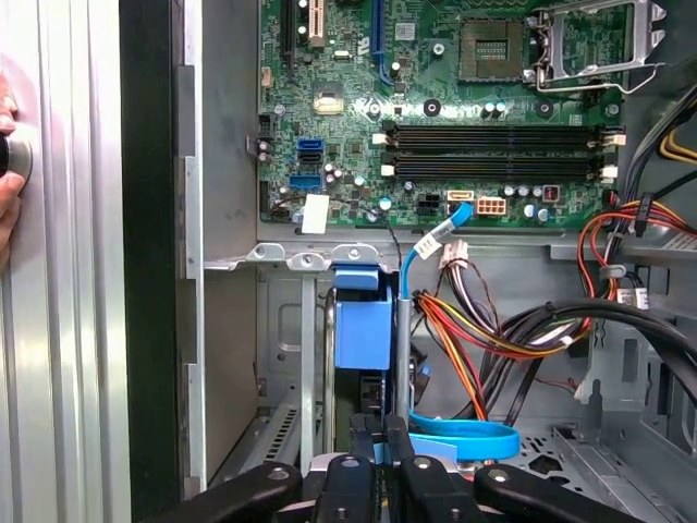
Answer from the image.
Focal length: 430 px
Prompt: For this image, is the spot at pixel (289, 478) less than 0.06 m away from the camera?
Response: No.

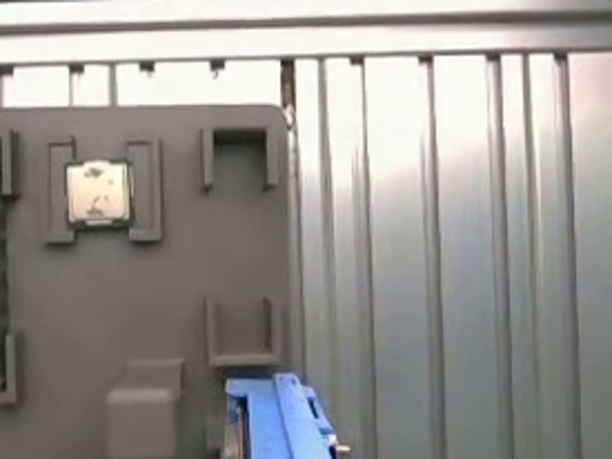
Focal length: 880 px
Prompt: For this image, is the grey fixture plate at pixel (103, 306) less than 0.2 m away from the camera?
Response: No.

